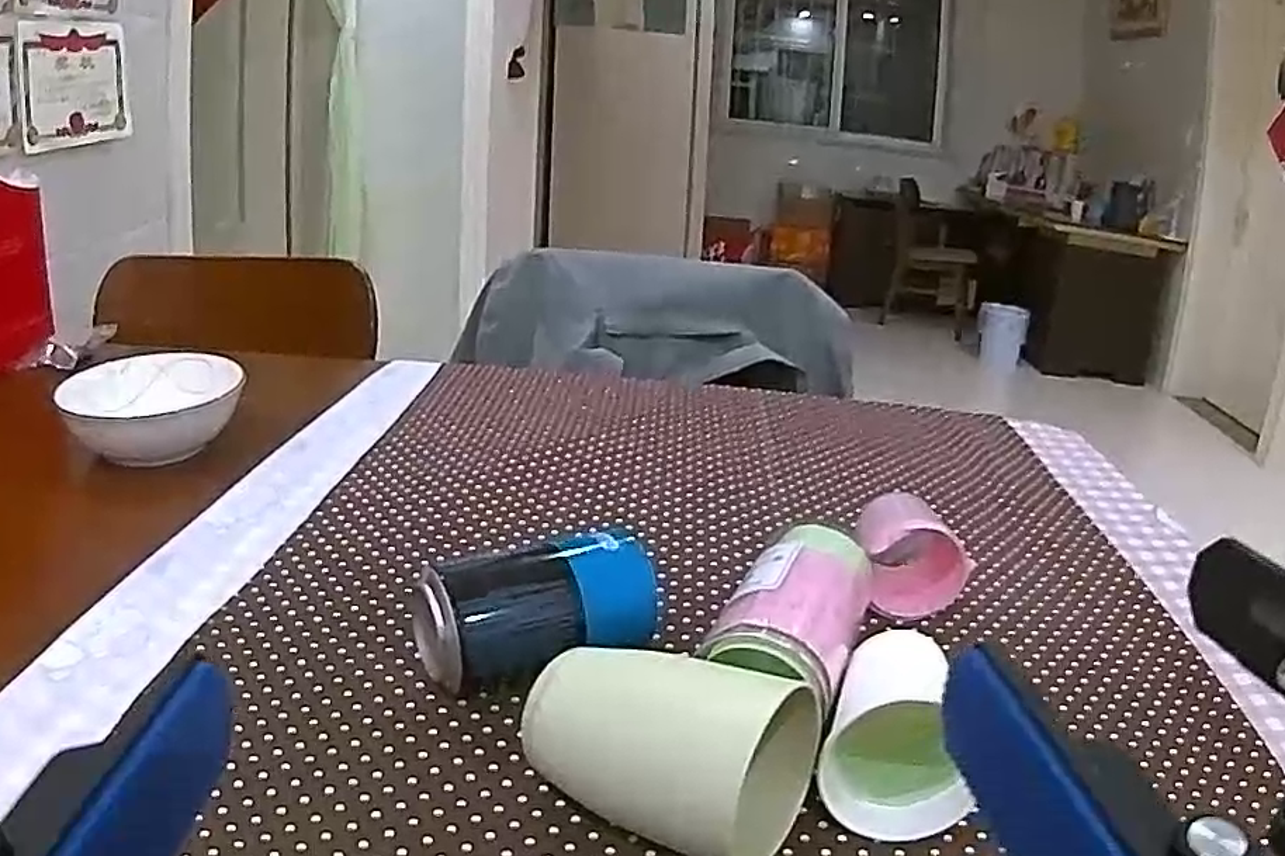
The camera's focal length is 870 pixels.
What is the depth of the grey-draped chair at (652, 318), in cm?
115.6
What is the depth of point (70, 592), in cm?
45.9
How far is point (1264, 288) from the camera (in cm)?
303.4
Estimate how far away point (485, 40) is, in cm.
236.9
